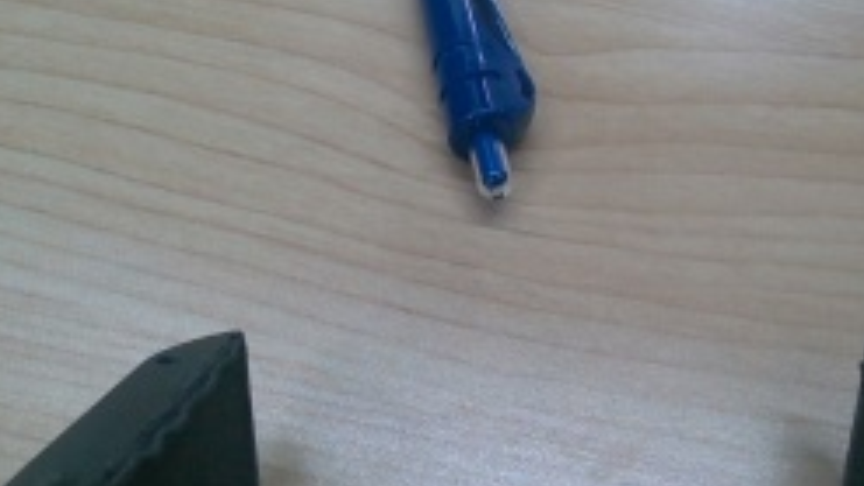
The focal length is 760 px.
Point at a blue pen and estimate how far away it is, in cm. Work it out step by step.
Location: (487, 92)
Opposite edges: (434, 59), (513, 42)
Size in the image = sqrt((513 - 434)^2 + (59 - 42)^2) = 81 px
Actual size: about 1.4 cm
Depth = focal length * actual size / size in the image = 760 * 1.4 / 81 = 13.1 cm
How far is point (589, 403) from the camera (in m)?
0.110
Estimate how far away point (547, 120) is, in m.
0.135
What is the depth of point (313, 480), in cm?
10.5
